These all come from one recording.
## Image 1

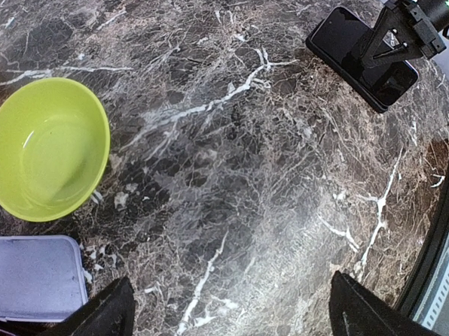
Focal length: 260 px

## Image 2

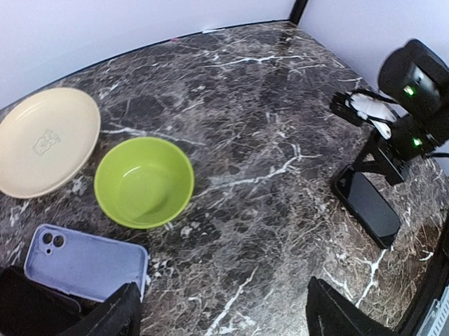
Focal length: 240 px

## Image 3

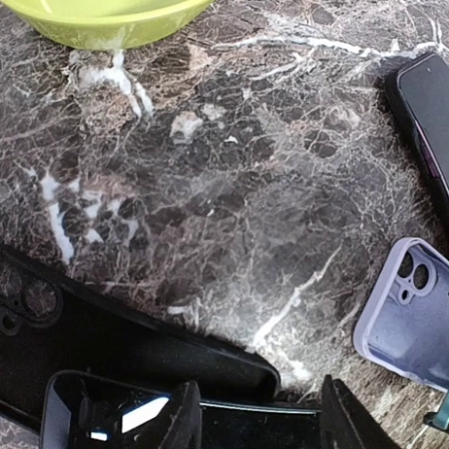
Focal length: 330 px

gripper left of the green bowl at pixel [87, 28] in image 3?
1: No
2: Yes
1
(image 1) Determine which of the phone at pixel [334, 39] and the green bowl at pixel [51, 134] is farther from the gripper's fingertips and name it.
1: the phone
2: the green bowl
1
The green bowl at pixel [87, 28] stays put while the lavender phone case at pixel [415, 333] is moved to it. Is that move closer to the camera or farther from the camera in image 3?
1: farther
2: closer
2
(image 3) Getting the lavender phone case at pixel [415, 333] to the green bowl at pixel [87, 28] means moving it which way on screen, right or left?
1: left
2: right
1
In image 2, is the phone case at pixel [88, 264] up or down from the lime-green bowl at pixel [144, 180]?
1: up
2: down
2
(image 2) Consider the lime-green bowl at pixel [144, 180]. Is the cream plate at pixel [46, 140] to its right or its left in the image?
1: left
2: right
1
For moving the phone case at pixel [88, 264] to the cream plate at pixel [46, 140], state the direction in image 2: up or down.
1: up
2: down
1
